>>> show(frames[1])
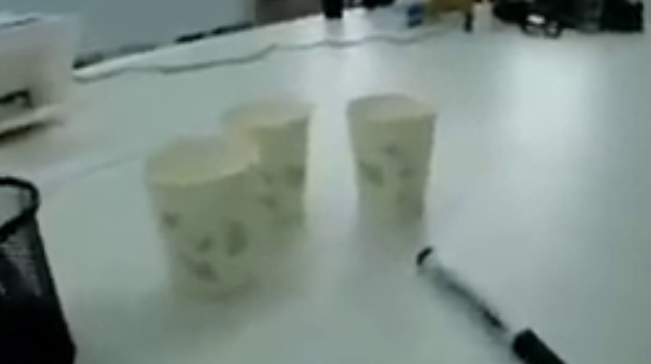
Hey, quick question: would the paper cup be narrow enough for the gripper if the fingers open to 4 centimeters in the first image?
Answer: no
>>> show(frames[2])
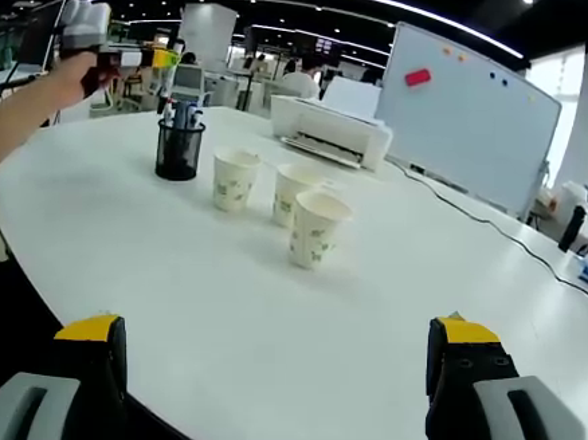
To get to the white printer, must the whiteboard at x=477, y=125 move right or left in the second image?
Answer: left
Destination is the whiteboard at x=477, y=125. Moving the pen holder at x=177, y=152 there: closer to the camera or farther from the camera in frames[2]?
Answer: farther
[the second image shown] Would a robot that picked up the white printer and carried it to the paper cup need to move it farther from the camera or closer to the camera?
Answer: closer
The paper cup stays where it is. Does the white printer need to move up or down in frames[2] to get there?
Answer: down
